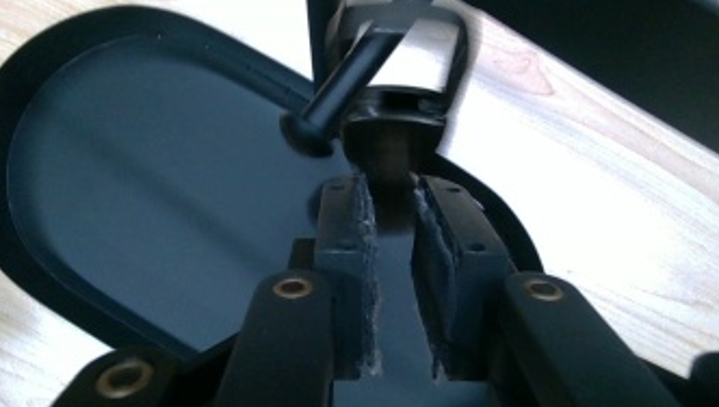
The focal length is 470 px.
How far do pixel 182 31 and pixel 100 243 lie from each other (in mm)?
121

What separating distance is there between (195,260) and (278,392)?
206 millimetres

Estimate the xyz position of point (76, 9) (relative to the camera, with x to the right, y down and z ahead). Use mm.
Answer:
(-157, -108, 257)

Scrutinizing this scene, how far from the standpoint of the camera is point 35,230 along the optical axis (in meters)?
0.239

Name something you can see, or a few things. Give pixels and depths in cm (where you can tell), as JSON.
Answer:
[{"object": "knobbed peg", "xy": [312, 128]}, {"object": "dark metal clip", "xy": [395, 102]}, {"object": "tray", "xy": [141, 180], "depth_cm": 24.6}]

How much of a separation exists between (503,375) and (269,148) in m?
0.202

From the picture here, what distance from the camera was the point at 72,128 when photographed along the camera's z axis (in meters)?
0.247

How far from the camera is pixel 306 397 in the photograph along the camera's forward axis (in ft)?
0.170

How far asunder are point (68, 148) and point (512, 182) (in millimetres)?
240

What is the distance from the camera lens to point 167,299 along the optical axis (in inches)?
9.47

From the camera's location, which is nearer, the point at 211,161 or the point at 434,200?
the point at 434,200

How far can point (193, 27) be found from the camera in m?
0.249

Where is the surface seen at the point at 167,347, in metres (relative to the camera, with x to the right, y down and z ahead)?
(-0.097, 0.073, 0.236)

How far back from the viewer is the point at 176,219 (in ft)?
0.804

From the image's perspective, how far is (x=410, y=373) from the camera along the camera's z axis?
245mm

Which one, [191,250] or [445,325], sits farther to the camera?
[191,250]

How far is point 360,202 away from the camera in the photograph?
9.6 centimetres

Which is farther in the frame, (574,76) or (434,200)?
(574,76)
